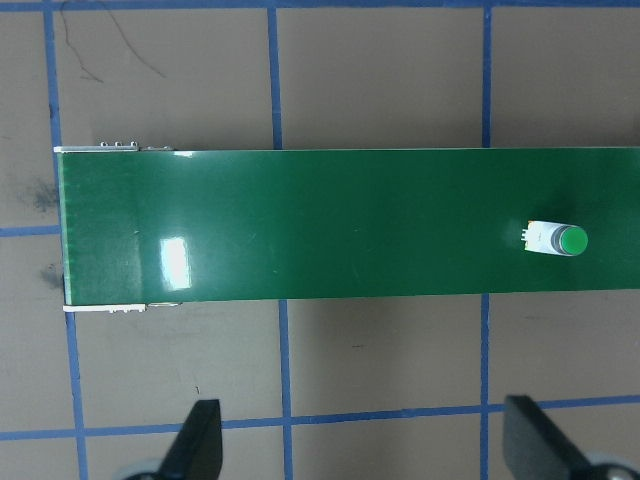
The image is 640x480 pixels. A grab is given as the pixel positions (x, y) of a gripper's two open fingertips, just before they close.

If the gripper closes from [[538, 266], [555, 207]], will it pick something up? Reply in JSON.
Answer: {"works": true}

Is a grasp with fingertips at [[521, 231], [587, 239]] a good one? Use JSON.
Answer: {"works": true}

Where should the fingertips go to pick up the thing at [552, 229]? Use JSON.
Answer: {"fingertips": [[531, 255], [574, 222]]}

